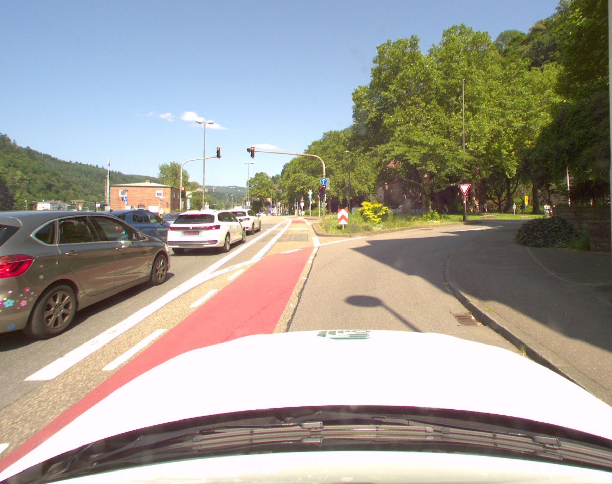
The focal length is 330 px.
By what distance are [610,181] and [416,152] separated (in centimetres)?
1642

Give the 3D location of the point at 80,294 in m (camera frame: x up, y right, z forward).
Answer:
(-0.67, -3.02, 4.90)

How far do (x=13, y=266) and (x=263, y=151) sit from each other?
2318cm

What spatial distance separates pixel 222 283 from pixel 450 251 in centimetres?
713

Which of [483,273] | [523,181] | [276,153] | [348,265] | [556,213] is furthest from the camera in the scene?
[276,153]

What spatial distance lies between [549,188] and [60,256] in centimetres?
1583

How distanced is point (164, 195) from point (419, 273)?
2777 inches

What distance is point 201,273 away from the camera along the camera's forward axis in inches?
322

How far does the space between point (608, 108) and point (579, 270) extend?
3.69 m

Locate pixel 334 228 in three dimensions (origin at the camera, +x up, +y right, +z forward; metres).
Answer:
(0.78, 1.66, 18.39)

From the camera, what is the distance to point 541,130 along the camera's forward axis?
12.3 metres

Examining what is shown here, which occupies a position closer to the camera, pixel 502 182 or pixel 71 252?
pixel 71 252

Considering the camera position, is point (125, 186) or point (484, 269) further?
point (125, 186)

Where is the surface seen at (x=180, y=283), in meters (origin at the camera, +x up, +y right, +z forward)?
(-0.82, -2.53, 7.16)

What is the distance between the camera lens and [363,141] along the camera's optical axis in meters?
37.6

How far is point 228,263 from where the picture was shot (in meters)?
9.55

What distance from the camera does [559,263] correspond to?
23.2ft

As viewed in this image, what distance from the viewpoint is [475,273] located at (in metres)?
6.61

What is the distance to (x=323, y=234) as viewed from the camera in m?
16.5

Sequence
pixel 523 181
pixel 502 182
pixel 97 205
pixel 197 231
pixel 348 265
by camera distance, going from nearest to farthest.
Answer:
1. pixel 348 265
2. pixel 197 231
3. pixel 523 181
4. pixel 97 205
5. pixel 502 182

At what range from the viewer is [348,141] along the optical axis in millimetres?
40114

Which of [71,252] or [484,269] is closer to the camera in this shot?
[71,252]

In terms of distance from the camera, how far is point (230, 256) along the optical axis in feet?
35.5
